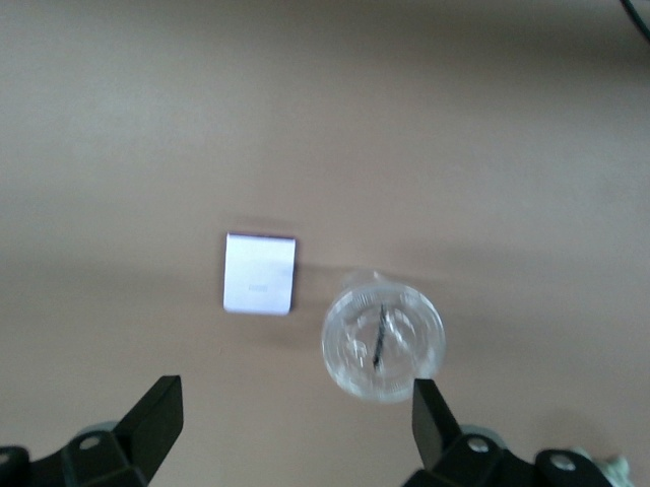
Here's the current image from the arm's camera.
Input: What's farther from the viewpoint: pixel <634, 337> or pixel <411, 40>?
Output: pixel <634, 337>
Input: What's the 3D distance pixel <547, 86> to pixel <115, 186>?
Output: 0.484 m
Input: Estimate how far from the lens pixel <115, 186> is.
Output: 0.425 m
